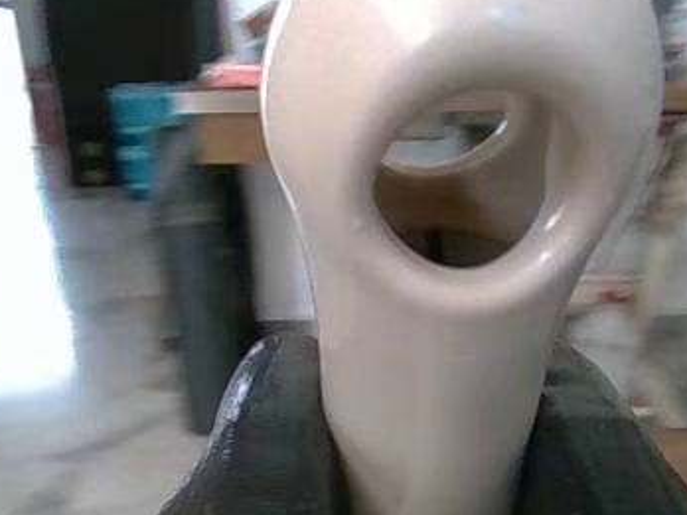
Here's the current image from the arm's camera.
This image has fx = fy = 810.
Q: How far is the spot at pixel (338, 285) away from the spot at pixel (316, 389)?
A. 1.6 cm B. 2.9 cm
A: A. 1.6 cm
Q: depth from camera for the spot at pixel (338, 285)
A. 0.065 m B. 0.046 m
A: A. 0.065 m
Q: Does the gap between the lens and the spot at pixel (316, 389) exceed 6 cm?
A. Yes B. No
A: A. Yes
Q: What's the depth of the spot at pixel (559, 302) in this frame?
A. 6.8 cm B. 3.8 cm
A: A. 6.8 cm
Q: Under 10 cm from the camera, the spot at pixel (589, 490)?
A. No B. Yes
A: B. Yes
